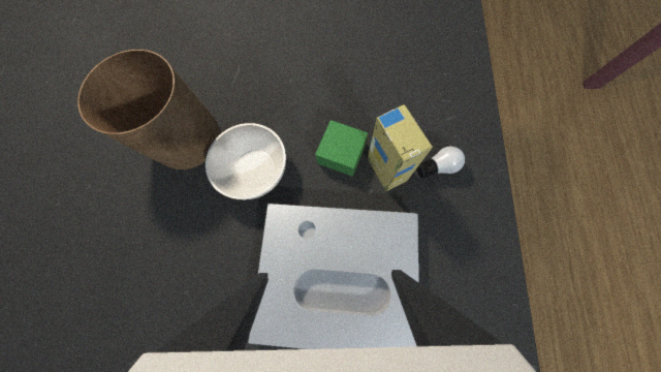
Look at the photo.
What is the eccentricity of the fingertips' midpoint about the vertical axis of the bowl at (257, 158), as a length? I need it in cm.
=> 14.6 cm
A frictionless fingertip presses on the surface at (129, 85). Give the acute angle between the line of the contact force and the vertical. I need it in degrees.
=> 89 degrees
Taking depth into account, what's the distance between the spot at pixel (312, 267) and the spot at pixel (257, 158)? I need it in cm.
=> 14.0 cm
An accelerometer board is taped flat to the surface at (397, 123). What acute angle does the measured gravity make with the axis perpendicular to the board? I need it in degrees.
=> 0 degrees
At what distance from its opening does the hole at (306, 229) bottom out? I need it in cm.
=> 0.8 cm
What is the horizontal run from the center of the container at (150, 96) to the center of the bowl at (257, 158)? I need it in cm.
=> 9.8 cm
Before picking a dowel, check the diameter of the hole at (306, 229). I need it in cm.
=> 1.8 cm
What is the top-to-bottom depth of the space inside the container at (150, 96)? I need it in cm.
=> 9.1 cm
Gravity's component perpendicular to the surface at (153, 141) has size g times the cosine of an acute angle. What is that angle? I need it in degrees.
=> 89 degrees
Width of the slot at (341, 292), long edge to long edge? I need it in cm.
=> 3.7 cm
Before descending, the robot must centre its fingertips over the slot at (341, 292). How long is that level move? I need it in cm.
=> 2.0 cm
